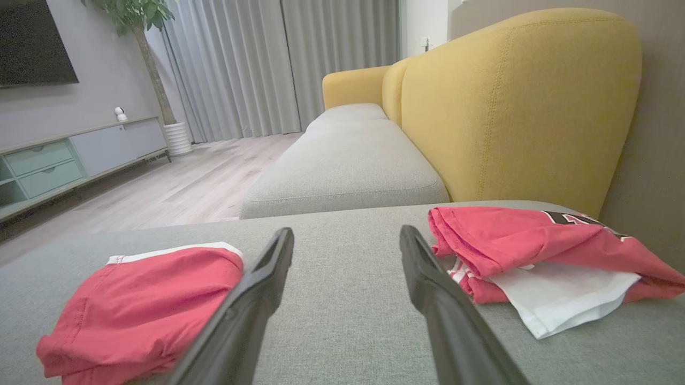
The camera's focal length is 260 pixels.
From the lens, the spot at pixel column 339, row 145 is about 0.99 meters away.
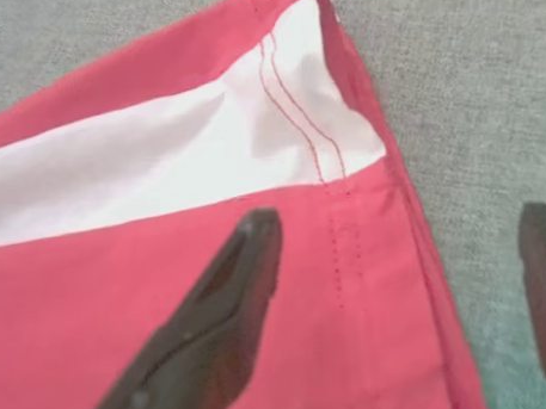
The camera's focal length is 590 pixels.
From the lens, the spot at pixel column 171, row 282 is about 0.14 meters away.
